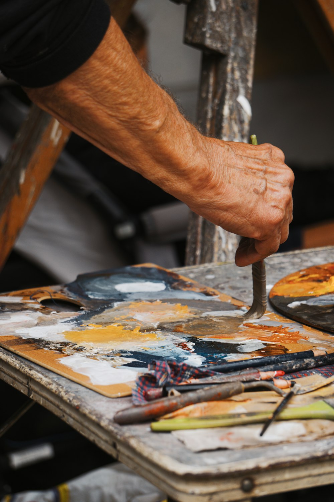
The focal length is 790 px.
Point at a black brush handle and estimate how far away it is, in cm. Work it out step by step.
Location: (258, 361)
Endpoints: (201, 367), (314, 354)
Size in the image = √((314 − 201)² + (367 − 354)²) = 114 px
Real size ≈ 11.0 cm
Depth = focal length × real size / size in the image = 790 × 11.0 / 114 = 76.2 cm
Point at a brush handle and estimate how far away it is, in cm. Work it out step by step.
Location: (176, 402)
Endpoints: (114, 419), (243, 385)
Size in the image = √((243 − 114)² + (419 − 385)²) = 133 px
Real size ≈ 11.5 cm
Depth = focal length × real size / size in the image = 790 × 11.5 / 133 = 68.3 cm
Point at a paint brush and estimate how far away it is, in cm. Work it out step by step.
Location: (257, 278)
Endpoints: (254, 134), (258, 318)
Size in the image = √((258 − 254)² + (318 − 134)²) = 184 px
Real size ≈ 21.7 cm
Depth = focal length × real size / size in the image = 790 × 21.7 / 184 = 93.2 cm
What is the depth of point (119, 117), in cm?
80.2
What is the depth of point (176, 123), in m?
0.84
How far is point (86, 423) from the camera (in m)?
0.71
